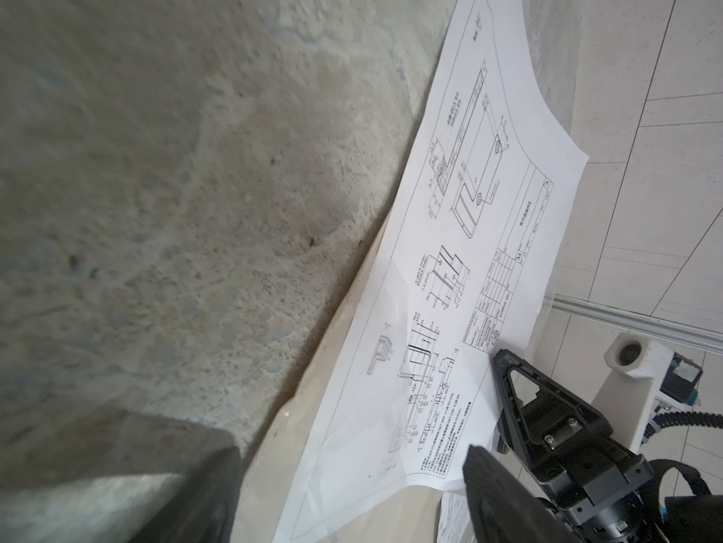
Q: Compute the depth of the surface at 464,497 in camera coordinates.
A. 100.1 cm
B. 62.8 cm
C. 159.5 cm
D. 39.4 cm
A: D
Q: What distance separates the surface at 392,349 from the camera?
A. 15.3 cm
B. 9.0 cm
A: A
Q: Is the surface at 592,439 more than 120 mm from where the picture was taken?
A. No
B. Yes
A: B
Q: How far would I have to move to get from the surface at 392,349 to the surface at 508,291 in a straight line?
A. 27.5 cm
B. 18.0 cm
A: B
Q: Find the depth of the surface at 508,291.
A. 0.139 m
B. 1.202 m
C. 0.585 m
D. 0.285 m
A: D
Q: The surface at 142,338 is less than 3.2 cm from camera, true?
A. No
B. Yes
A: A
